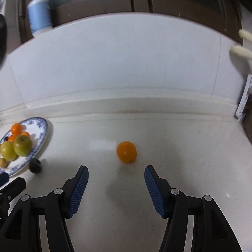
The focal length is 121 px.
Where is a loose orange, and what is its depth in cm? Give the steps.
Pixel: (126, 152)
Edges: (123, 141), (130, 163)
Size in pixels = √((130 - 123)² + (163 - 141)²) = 23 px
Physical size ≈ 3.6 cm
Distance = focal length · physical size / size in pixels = 121 · 3.6 / 23 = 18.9 cm
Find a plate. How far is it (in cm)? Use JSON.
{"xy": [43, 129], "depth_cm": 27.3}
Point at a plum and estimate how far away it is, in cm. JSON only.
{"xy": [35, 166], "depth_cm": 18.1}
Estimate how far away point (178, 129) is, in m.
0.248
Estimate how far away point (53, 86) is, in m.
0.279
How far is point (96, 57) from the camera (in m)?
0.228
